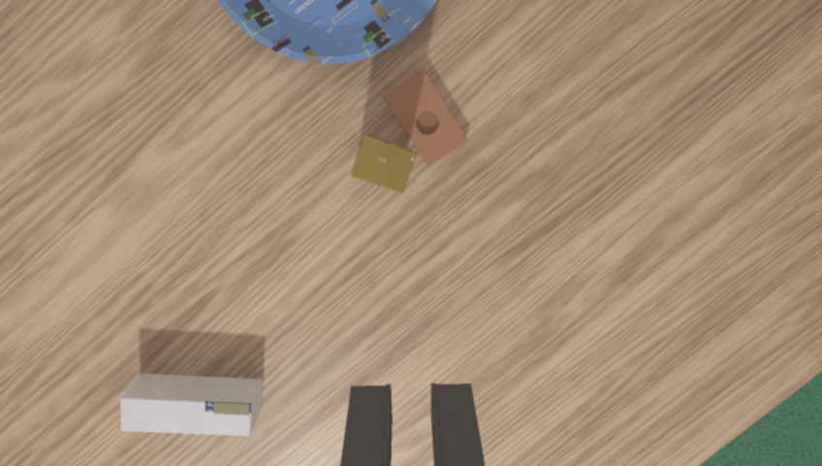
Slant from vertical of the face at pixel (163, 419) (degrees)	90°
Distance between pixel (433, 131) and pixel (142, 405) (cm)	31 cm
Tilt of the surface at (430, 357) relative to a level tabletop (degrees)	0°
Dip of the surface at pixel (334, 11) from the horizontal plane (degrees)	0°
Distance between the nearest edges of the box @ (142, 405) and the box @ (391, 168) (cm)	20 cm
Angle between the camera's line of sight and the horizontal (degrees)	79°
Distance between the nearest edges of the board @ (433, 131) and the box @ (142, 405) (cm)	23 cm
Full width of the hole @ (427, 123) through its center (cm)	2 cm
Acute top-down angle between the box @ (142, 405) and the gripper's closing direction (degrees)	6°
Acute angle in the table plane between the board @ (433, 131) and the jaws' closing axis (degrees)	58°
